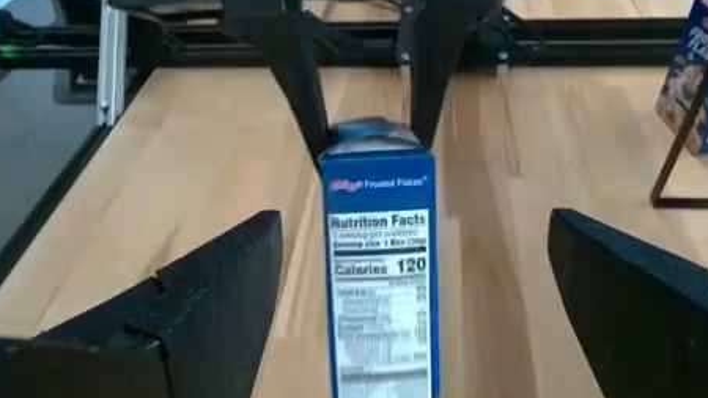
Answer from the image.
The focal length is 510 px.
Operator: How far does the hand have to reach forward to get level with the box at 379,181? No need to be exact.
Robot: about 3 in
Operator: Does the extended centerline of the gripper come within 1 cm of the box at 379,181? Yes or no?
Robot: no
